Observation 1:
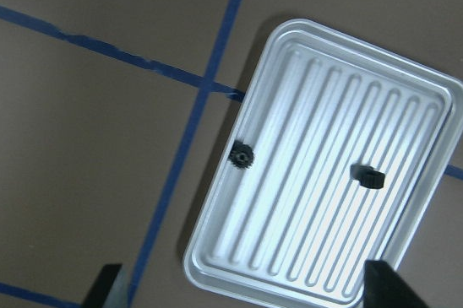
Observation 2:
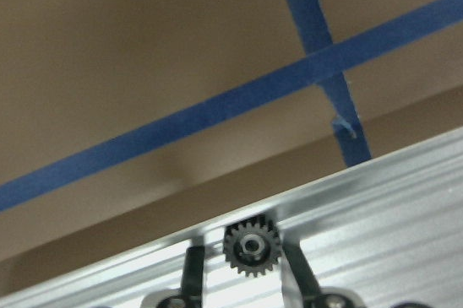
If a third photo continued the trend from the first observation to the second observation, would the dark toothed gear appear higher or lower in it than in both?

Lower

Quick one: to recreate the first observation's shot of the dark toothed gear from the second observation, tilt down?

Yes

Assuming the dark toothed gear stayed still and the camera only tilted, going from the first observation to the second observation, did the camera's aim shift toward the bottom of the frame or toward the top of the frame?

Toward the top of the frame

